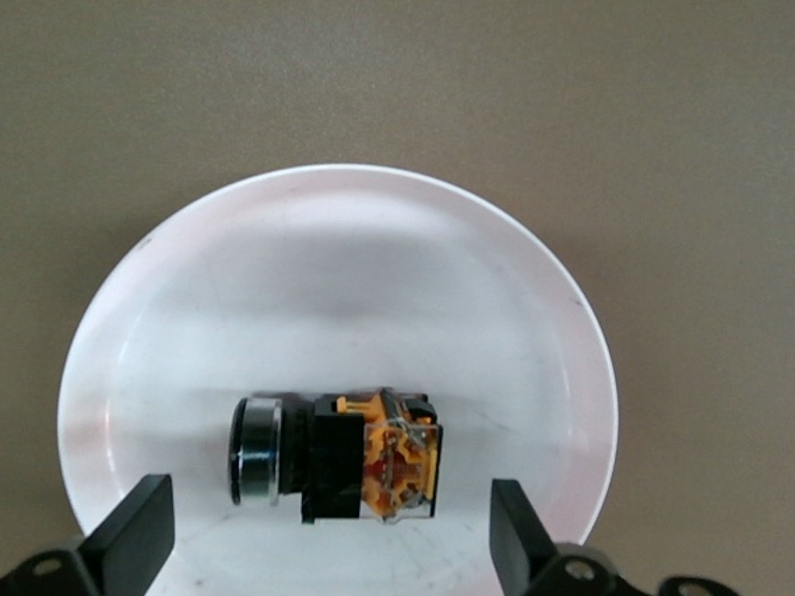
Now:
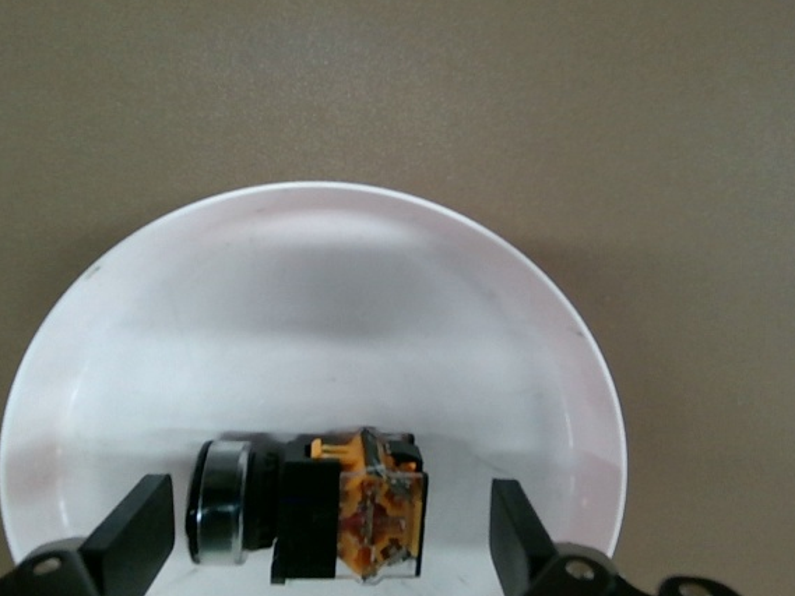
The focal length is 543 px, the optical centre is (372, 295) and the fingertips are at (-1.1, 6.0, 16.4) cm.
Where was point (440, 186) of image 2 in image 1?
[455, 169]
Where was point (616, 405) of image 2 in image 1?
[610, 369]
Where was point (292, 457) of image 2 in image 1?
[321, 411]
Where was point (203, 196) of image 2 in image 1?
[241, 176]
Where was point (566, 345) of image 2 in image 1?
[566, 314]
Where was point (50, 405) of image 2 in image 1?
[101, 365]
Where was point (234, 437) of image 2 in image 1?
[266, 395]
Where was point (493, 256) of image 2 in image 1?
[503, 233]
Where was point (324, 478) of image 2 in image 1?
[350, 430]
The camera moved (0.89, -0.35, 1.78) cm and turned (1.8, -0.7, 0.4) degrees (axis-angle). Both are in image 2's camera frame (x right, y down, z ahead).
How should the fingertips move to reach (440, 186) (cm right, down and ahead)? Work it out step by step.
In image 1: (455, 169)
Lens distortion: small
Without the rotation = (455, 169) rotated by (-1.8, 0.7, -0.4) degrees = (460, 186)
Disparity in x = 460 - 440 = 20 px
Pixels from centre = 460 - 372 = 88 px
Depth = (focal length · move right - pixels from centre · move ahead) / disparity = (543 · 0.89 - 88 · 1.78) / 20 = (483.27 - 156.64) / 20 = 326.63 / 20 = 16.3 cm
Right of the camera = (x - centre x) · depth / focal length = (440 - 372) · 16.3 / 543 = 2.0 cm
Down from the camera = (y - centre y) · depth / focal length = (186 - 295) · 16.3 / 543 = -3.3 cm
Offset = (right, down, depth) - fingertips = (2.0, -3.3, 16.3) - (-1.1, 6.0, 16.4) = (3.1, -9.3, -0.1) cm
If I closed now, would that point be between the fingertips? no
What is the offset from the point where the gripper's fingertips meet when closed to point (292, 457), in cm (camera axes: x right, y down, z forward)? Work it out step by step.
In image 1: (321, 411)
Lens distortion: small
Without the rotation = (321, 411) rotated by (-1.8, 0.7, -0.4) degrees = (328, 429)
Disparity in x = 328 - 292 = 36 px
Pixels from centre = 328 - 372 = -44 px
Depth = (focal length · move right - pixels from centre · move ahead) / disparity = (543 · 0.89 - (-44) · 1.78) / 36 = (483.27 - (-78.32)) / 36 = 561.59 / 36 = 15.6 cm
Right of the camera = (x - centre x) · depth / focal length = (292 - 372) · 15.6 / 543 = -2.3 cm
Down from the camera = (y - centre y) · depth / focal length = (457 - 295) · 15.6 / 543 = 4.7 cm
Offset = (right, down, depth) - fingertips = (-2.3, 4.7, 15.6) - (-1.1, 6.0, 16.4) = (-1.2, -1.3, -0.8) cm
If I closed now, would that point be between the fingertips? maybe
